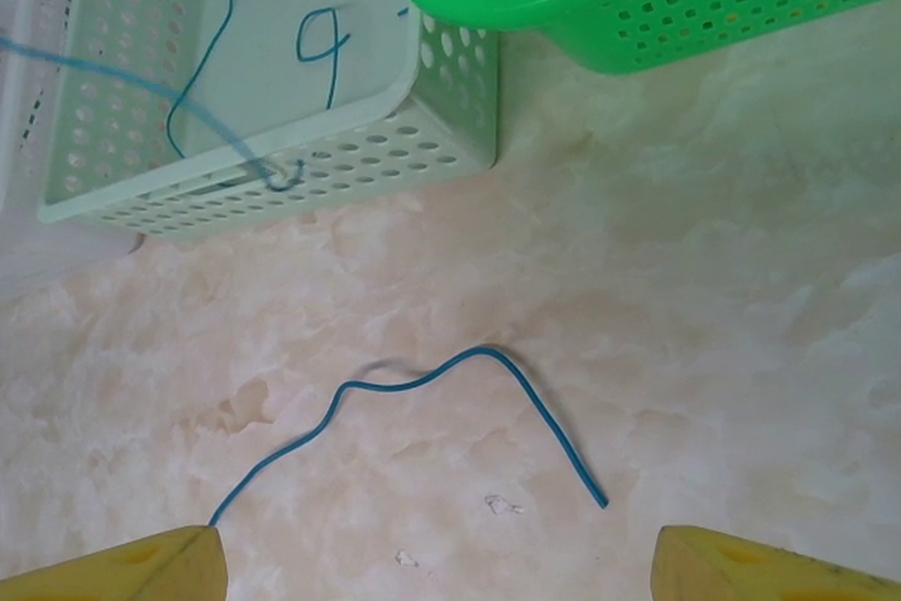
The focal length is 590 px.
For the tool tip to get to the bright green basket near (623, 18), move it 61mm right, 81mm up and 146mm forward.
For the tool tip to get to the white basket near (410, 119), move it 9mm left, 49mm up and 157mm forward.
